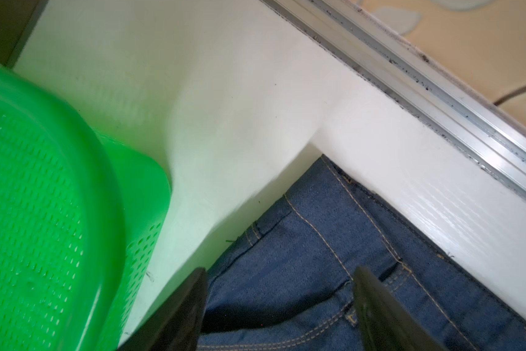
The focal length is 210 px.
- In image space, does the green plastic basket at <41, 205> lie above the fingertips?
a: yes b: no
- a: yes
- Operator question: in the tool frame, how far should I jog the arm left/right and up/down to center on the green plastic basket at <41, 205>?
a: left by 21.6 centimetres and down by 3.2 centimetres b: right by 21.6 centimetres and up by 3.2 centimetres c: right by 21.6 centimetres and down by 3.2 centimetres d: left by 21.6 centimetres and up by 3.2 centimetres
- a: left by 21.6 centimetres and down by 3.2 centimetres
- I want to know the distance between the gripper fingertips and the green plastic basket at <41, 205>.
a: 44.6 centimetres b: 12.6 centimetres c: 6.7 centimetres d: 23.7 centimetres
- d: 23.7 centimetres
